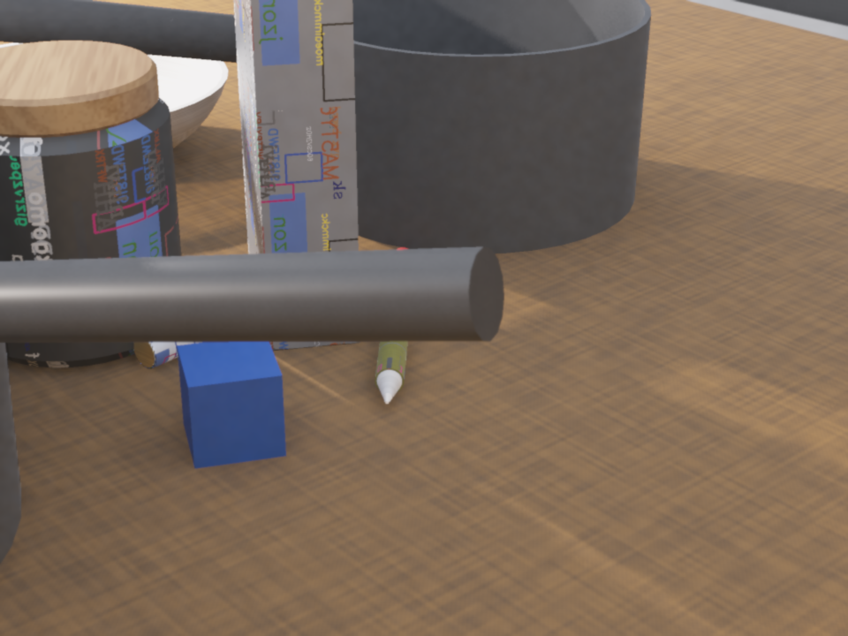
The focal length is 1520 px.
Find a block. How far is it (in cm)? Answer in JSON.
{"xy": [231, 402], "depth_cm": 52.9}
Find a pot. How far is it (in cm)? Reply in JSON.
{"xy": [447, 114], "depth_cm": 67.5}
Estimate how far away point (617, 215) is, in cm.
73.7
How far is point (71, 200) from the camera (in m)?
0.570
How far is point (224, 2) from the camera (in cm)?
112.5
